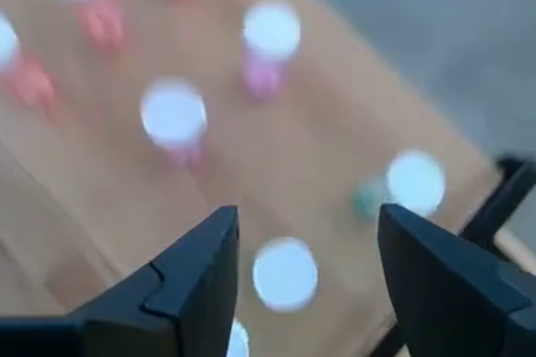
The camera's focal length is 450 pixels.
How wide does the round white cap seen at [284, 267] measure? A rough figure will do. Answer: 3 centimeters
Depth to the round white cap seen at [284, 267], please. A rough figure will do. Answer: 18 centimeters
